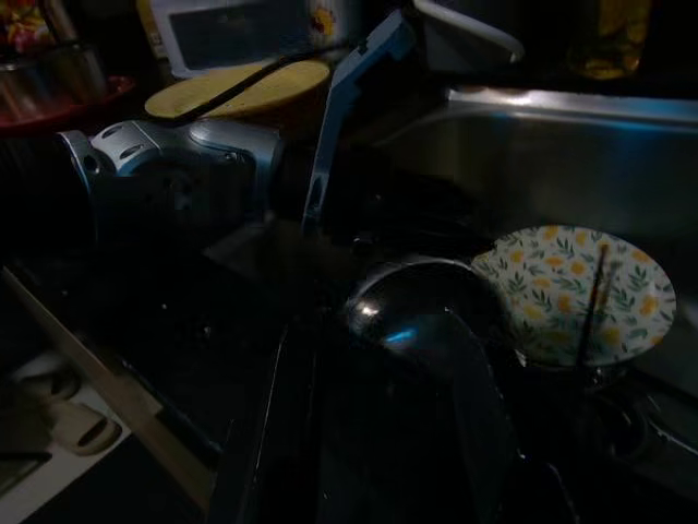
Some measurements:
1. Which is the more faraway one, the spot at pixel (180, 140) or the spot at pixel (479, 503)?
The spot at pixel (180, 140) is more distant.
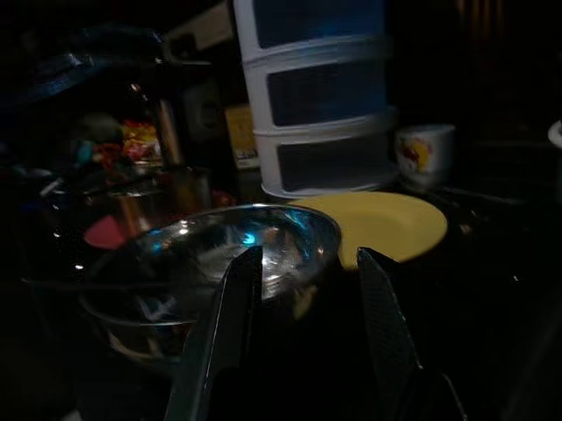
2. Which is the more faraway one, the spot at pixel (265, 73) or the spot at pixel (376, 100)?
The spot at pixel (376, 100) is more distant.
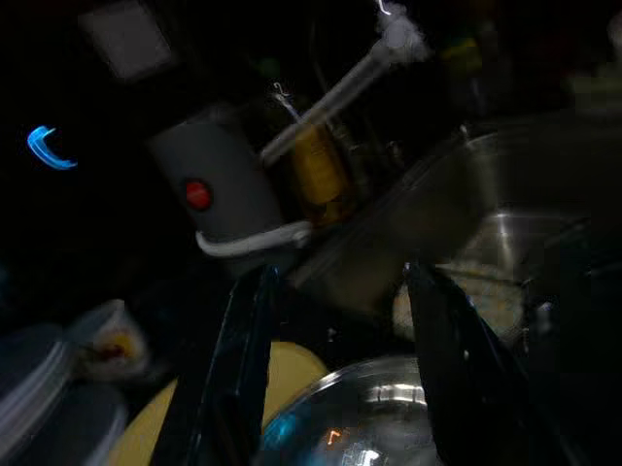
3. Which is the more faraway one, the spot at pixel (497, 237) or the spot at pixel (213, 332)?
The spot at pixel (497, 237) is more distant.
